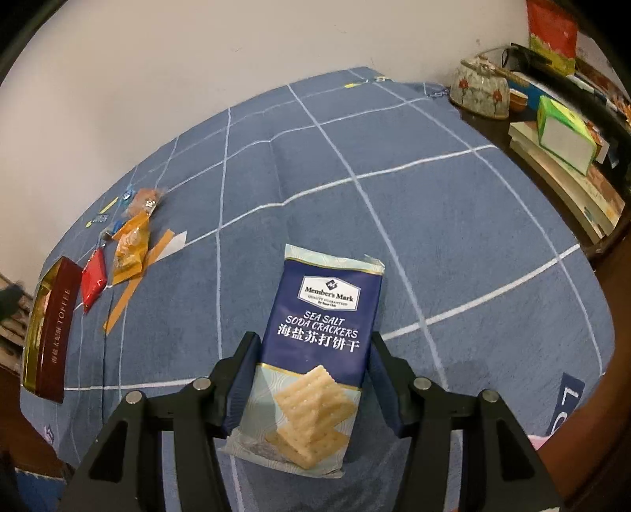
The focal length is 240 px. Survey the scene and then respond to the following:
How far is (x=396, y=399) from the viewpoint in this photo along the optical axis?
0.069 metres

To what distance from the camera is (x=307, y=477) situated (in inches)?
3.70

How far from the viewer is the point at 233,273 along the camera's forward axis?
173 mm

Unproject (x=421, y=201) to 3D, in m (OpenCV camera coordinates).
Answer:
(0.082, -0.053, 0.161)

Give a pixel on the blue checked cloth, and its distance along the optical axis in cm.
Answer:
[434,221], 15.0 cm

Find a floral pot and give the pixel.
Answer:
(479, 93)

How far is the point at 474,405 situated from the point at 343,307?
2.96 inches

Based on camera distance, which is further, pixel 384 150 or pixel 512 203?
pixel 384 150

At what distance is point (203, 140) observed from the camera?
0.338 m

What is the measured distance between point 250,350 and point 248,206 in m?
0.143

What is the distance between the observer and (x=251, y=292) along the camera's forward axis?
0.160m

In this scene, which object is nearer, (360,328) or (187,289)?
(360,328)

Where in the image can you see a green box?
(564,134)

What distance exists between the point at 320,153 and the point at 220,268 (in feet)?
0.479

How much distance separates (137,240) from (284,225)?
16.9 cm

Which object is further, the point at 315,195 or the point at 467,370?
the point at 315,195

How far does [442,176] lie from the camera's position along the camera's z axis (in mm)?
167

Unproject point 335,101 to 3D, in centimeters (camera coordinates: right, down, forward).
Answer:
(3.5, -24.3, 28.2)

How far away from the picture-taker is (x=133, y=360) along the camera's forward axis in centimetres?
16.0

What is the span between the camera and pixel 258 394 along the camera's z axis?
0.321 ft
